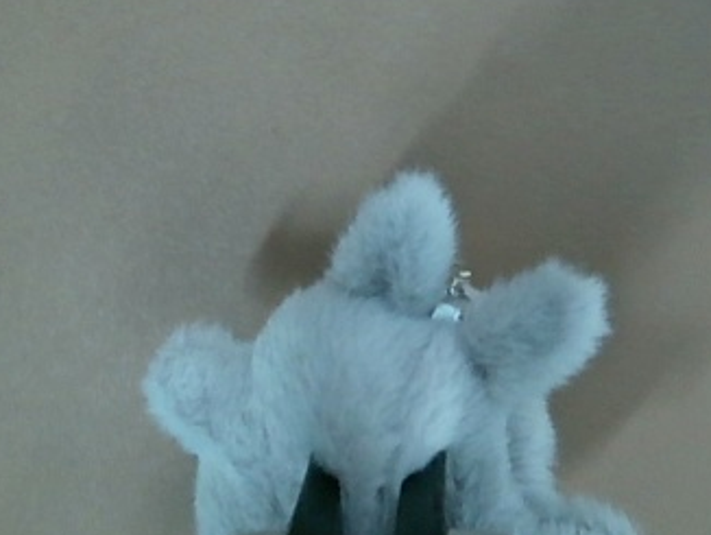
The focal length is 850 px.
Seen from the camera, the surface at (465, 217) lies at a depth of 207 millimeters.
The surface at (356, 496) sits 140 millimeters from the camera.
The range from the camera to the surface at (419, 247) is 171 millimeters.
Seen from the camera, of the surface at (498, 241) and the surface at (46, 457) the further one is the surface at (46, 457).
